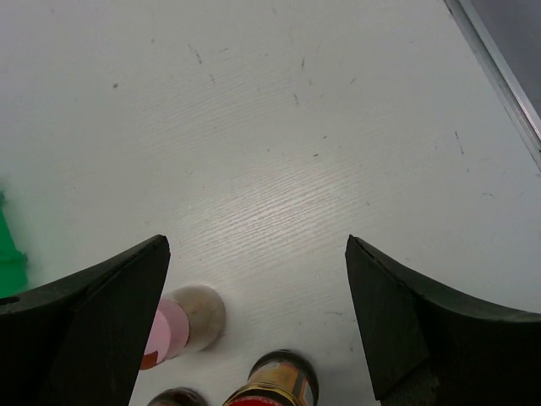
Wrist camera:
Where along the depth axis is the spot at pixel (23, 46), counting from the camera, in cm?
44.8 centimetres
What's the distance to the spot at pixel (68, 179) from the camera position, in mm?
400 millimetres
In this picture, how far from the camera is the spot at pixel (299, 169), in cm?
35.2 centimetres
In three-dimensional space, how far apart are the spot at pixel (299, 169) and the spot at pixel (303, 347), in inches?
7.0 inches
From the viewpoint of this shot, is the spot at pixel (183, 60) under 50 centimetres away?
yes
